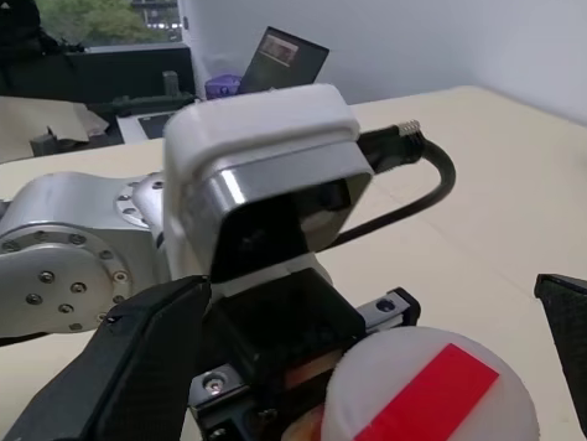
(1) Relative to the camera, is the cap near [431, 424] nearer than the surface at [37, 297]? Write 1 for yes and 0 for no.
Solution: 1
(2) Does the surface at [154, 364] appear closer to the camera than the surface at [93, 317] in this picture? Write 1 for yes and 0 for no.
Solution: 1
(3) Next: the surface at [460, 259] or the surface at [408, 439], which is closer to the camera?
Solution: The surface at [408, 439].
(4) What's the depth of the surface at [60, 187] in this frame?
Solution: 191 mm.
